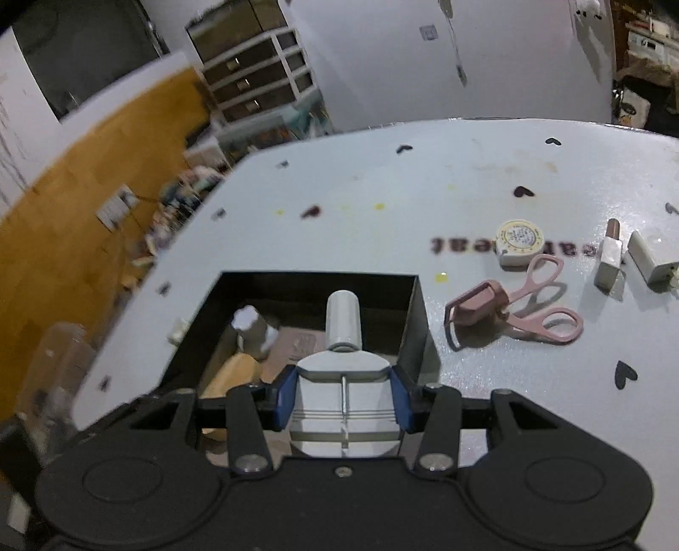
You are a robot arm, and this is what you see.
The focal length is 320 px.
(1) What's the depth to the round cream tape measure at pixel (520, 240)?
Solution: 10in
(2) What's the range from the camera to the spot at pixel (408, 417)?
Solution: 4in
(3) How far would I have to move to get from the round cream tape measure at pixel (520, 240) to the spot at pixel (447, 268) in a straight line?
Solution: 3in
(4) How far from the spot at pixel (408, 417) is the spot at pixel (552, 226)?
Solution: 12in
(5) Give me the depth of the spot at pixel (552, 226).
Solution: 11in
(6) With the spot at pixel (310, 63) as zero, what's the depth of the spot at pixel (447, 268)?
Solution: -26in
